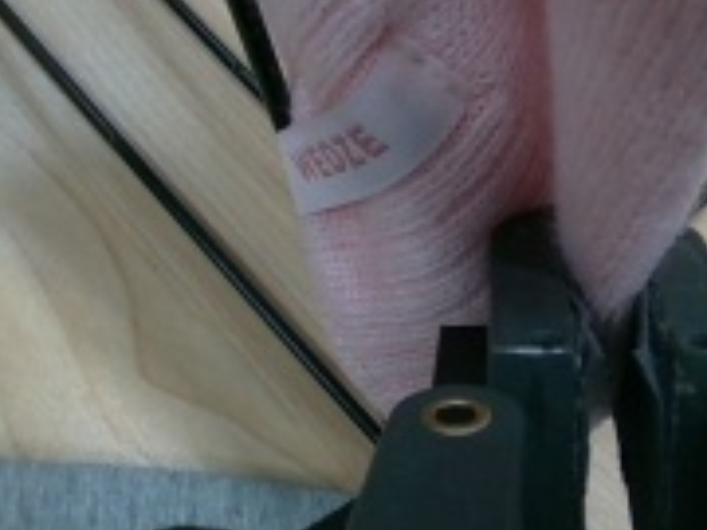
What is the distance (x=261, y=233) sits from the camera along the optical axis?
7.53 inches

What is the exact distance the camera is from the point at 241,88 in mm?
207

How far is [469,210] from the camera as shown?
0.102 metres

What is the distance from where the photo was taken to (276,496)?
0.537 ft

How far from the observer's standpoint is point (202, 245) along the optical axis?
188 mm

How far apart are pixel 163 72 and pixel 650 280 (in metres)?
0.149

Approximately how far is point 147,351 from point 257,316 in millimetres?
22

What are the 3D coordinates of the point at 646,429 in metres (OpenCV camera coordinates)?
(0.028, 0.016, 0.080)

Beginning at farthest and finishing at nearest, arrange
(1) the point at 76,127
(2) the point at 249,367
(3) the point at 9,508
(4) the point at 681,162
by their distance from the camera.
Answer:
1. (1) the point at 76,127
2. (2) the point at 249,367
3. (3) the point at 9,508
4. (4) the point at 681,162

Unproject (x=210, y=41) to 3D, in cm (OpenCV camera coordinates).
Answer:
(-3.3, -5.3, 20.9)

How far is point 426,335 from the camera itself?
12.8cm

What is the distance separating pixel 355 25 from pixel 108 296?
10.0 cm

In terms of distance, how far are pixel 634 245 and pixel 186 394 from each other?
11.4cm

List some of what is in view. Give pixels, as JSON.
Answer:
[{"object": "white label", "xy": [363, 143]}]

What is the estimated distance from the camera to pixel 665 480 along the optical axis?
0.247 feet

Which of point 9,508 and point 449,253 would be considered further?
point 9,508

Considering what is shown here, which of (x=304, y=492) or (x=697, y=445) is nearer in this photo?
(x=697, y=445)

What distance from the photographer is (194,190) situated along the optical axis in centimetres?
19.5
